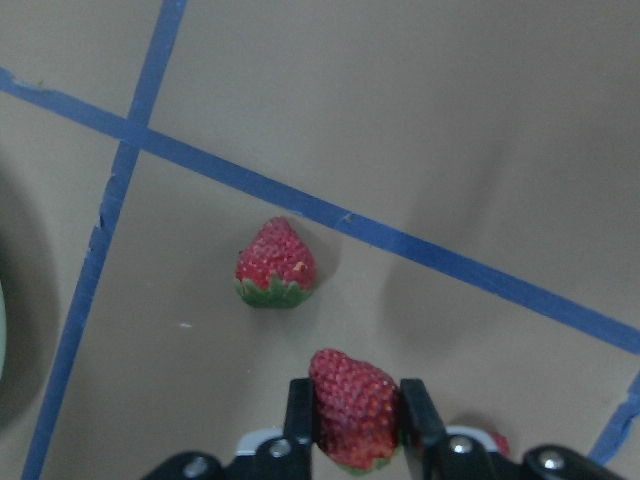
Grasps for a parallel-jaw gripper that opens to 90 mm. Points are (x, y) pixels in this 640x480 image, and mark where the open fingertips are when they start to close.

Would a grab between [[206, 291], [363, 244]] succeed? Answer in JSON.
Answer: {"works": true}

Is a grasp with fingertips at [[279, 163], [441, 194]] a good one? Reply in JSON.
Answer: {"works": false, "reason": "misses"}

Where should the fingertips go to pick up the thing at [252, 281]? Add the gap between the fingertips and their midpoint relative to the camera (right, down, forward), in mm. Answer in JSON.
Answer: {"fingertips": [[238, 212], [330, 311]], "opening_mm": 56, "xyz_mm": [-15, 9, 193]}

